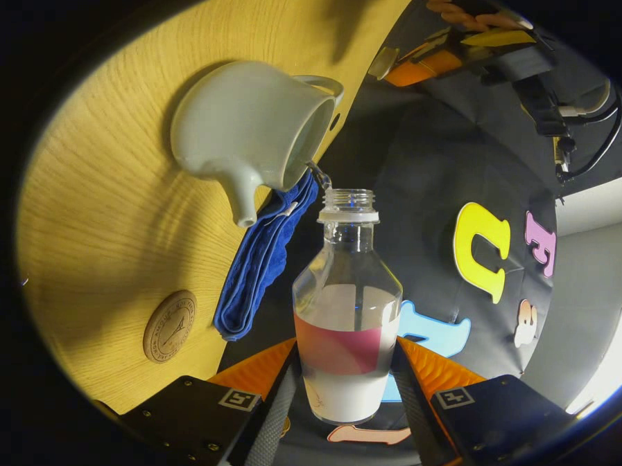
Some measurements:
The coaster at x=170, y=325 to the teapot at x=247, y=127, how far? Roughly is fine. 193 mm or so.
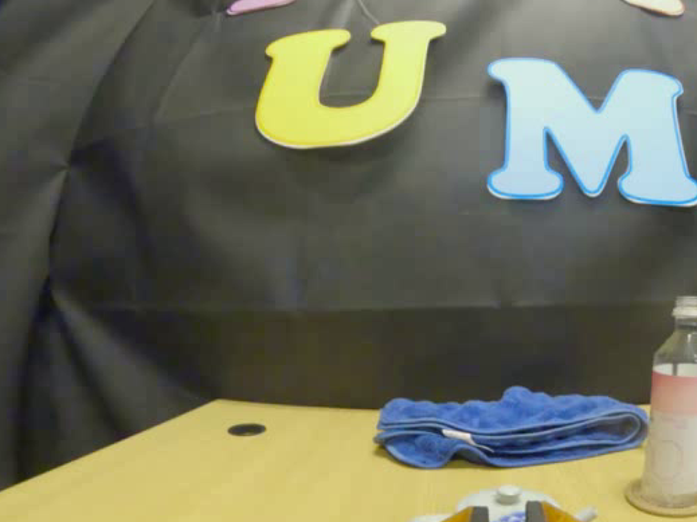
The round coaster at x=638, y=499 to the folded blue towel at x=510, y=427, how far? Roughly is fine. 203 mm or so.
